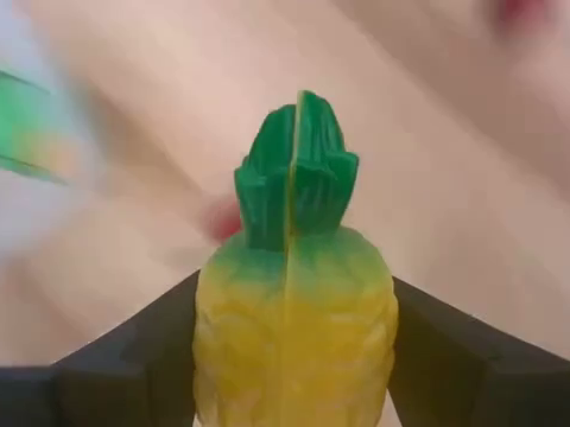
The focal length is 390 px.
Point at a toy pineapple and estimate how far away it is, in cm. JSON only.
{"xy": [297, 308], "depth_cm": 7.0}
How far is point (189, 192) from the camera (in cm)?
21.5
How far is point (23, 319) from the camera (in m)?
0.264
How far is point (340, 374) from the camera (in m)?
0.069
